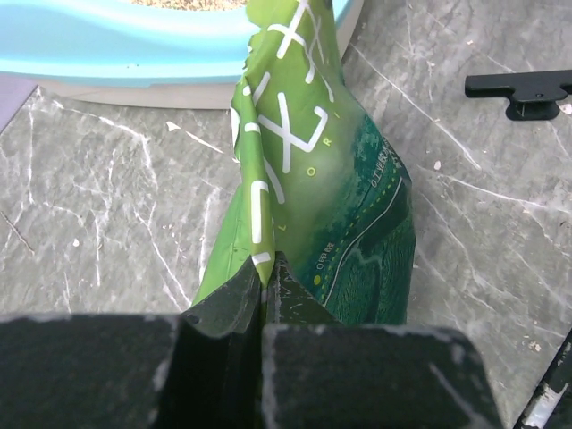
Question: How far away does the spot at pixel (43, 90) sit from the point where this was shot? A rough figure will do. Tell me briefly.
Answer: 21 inches, roughly.

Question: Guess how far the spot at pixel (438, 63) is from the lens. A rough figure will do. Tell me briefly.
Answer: Close to 13 inches.

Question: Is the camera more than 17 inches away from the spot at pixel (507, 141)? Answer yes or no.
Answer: No.

